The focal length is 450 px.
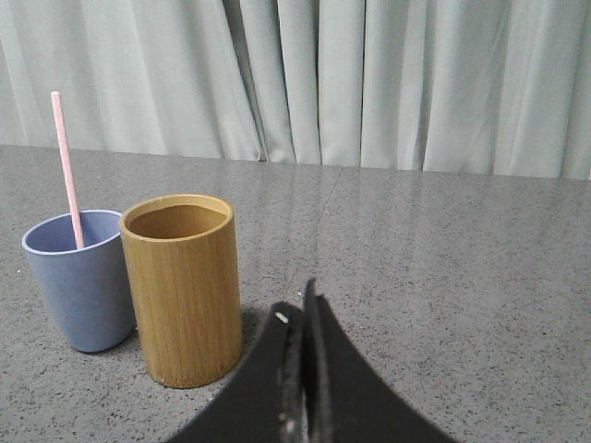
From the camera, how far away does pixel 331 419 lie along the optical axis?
66 mm

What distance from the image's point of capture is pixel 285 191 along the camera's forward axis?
0.717 meters

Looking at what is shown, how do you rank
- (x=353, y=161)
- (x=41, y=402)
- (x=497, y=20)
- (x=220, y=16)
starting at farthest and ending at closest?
(x=353, y=161) → (x=220, y=16) → (x=497, y=20) → (x=41, y=402)

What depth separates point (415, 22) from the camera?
0.708 metres

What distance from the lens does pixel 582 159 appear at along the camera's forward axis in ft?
2.392

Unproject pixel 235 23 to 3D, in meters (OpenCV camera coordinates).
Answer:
(-0.096, -0.311, 0.759)

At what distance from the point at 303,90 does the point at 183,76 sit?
0.220 m

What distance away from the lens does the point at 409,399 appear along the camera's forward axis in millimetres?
339

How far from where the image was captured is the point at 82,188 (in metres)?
0.743

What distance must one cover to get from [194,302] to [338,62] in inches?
21.48

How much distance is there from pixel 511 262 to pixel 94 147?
2.620 feet

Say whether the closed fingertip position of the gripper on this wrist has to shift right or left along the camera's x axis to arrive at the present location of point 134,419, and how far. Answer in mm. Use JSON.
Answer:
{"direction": "left", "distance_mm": 116}

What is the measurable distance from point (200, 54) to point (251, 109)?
0.129 meters

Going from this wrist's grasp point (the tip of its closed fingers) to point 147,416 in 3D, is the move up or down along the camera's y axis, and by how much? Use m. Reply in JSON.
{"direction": "down", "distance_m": 0.116}

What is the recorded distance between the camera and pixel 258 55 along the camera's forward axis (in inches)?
30.24

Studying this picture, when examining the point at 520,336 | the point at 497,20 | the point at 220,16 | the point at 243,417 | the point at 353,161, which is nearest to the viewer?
the point at 243,417

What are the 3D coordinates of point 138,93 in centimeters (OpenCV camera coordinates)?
(-29.2, -22.3, 87.0)

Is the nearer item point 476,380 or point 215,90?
point 476,380

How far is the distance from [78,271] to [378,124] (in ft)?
1.849

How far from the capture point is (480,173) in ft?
2.527

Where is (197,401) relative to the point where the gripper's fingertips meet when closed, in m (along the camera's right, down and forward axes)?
(-0.074, 0.110, 0.224)

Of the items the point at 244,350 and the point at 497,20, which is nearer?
the point at 244,350

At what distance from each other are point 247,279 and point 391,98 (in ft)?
1.426

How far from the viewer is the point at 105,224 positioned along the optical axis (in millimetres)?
406

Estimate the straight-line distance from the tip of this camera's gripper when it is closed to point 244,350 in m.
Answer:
0.291

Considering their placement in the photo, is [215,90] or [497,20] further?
[215,90]

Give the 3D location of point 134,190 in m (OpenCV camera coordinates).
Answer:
(-0.255, -0.033, 0.734)
